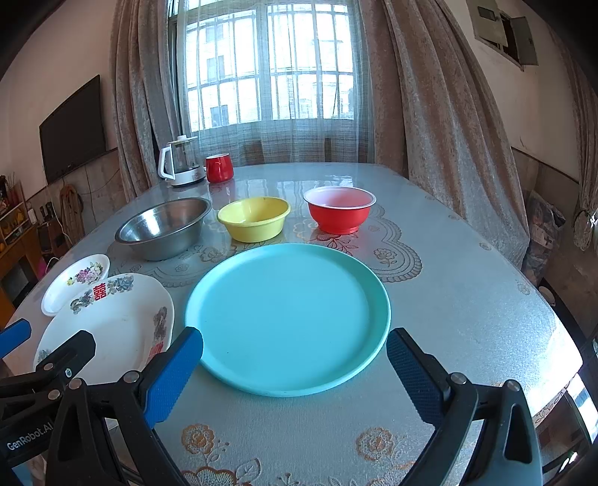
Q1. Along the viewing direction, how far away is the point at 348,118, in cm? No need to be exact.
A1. The estimated depth of the point at 348,118 from the camera is 100 centimetres.

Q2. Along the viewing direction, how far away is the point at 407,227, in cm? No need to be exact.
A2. The estimated depth of the point at 407,227 from the camera is 37 centimetres.

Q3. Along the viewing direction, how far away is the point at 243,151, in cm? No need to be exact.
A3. The estimated depth of the point at 243,151 from the camera is 111 centimetres.

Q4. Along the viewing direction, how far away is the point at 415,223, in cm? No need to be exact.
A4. The estimated depth of the point at 415,223 from the camera is 39 centimetres.

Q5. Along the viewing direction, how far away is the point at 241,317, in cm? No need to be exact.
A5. The estimated depth of the point at 241,317 from the camera is 22 centimetres.

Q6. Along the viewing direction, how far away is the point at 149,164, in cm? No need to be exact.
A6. The estimated depth of the point at 149,164 from the camera is 95 centimetres.

